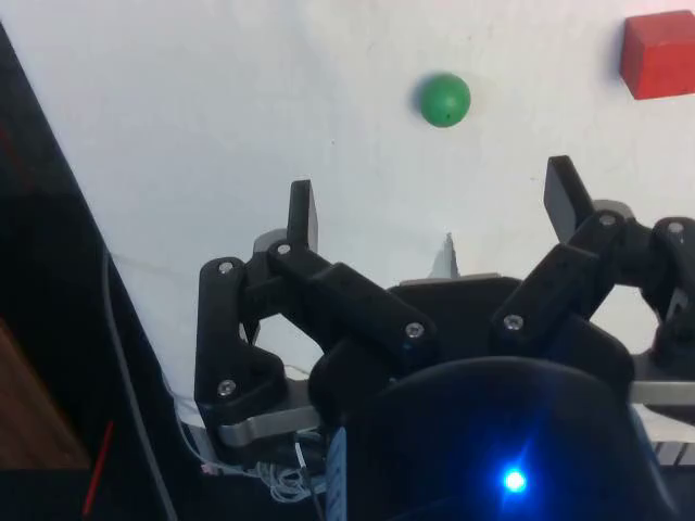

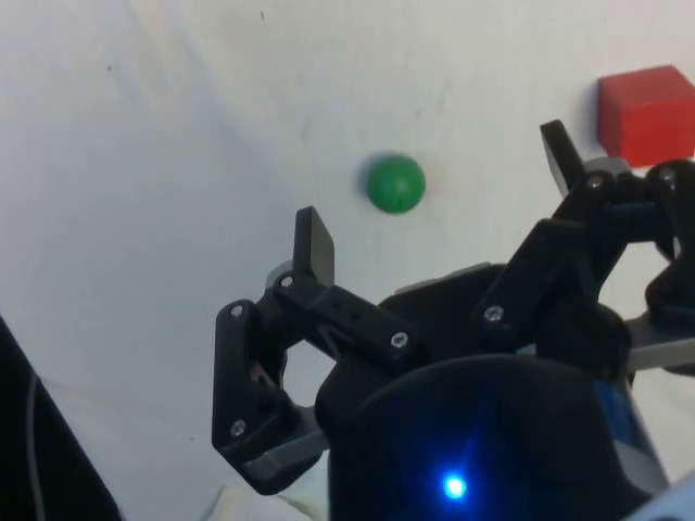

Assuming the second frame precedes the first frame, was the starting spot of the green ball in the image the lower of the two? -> yes
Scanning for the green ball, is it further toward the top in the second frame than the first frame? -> no
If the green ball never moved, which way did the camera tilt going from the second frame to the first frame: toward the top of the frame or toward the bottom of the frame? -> toward the bottom of the frame
